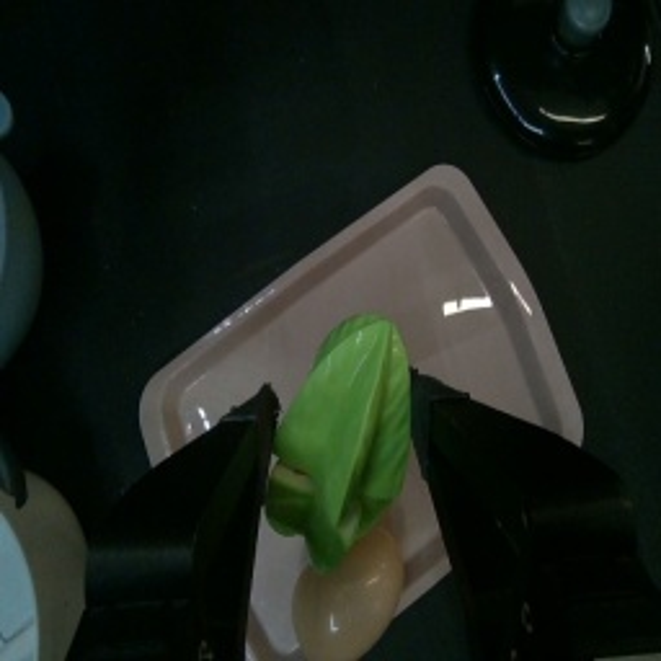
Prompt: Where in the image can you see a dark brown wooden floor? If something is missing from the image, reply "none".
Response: none

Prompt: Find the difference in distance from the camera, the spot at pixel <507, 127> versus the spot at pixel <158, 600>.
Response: roughly 0.205 m

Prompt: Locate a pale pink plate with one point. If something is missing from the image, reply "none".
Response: <478, 311>

